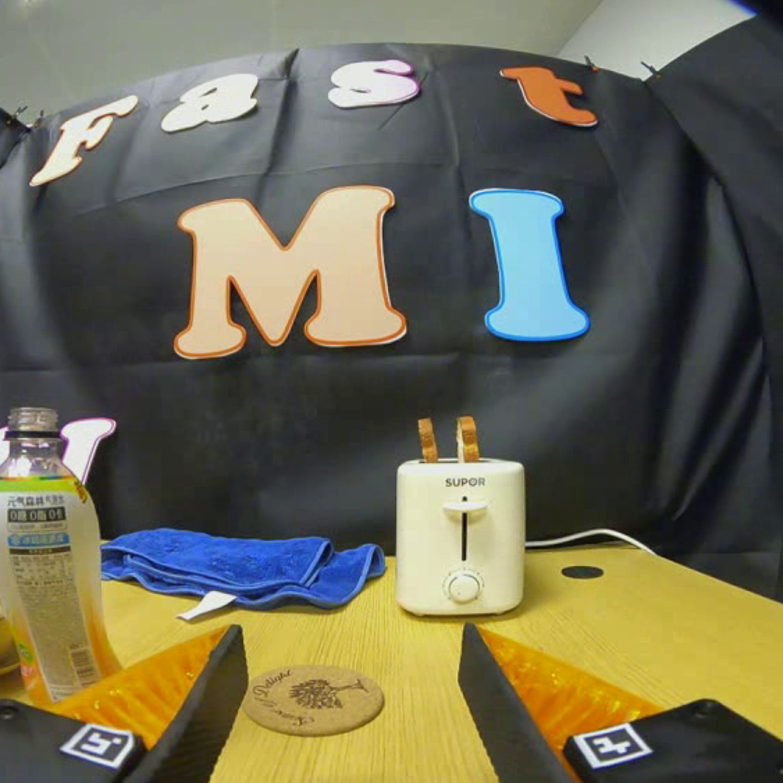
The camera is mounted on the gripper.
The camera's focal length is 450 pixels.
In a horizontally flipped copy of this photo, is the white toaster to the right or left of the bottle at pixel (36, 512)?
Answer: Left.
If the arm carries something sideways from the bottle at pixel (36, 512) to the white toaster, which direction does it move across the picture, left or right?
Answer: Right.
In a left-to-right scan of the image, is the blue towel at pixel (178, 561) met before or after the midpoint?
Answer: Before.
